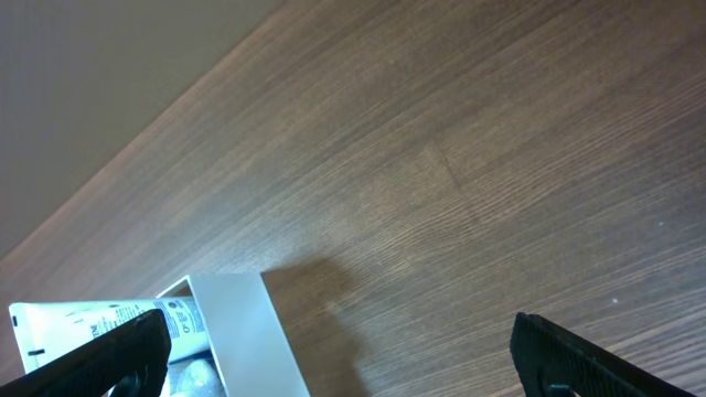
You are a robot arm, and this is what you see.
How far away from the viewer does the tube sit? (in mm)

236

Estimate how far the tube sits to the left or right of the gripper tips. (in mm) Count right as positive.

-197

